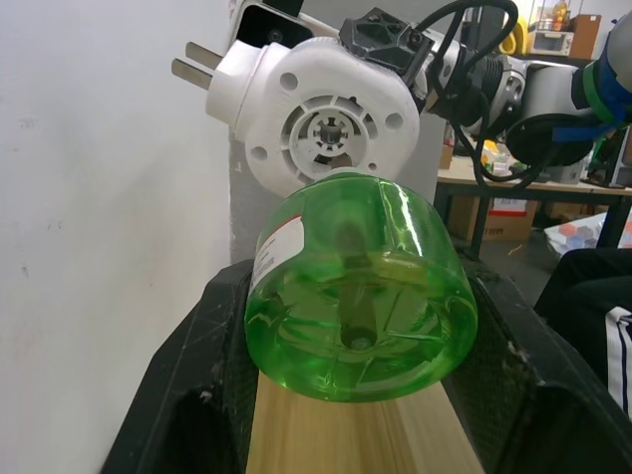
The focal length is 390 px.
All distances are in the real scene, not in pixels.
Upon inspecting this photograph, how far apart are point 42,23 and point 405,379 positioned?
0.824 feet

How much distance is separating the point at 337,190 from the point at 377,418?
33.7cm

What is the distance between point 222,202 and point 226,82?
509mm

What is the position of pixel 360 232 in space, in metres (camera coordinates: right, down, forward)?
(0.007, -0.001, 0.068)

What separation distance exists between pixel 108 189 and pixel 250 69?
0.201 meters

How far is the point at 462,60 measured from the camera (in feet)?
0.952

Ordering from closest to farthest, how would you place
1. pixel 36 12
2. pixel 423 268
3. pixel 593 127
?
pixel 423 268, pixel 36 12, pixel 593 127

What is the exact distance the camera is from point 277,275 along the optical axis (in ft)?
0.217

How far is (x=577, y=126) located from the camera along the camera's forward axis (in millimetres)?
300

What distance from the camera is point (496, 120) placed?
1.049 feet

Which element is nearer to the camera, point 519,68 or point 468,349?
point 468,349

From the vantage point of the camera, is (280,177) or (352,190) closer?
(352,190)

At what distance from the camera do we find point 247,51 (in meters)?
0.142

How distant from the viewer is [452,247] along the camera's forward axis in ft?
0.245

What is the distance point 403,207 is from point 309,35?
150mm

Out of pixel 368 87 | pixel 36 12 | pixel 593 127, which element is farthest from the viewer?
pixel 593 127

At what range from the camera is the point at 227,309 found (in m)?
0.069

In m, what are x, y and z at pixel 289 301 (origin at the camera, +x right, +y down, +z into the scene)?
(-0.005, 0.011, 0.068)

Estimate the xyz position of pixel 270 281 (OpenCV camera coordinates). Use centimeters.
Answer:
(-0.8, 0.7, 6.7)

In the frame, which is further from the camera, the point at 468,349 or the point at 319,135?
the point at 319,135

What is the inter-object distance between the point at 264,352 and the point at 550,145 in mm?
329

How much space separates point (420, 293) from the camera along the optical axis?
66mm

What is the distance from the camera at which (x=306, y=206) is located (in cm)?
7.8
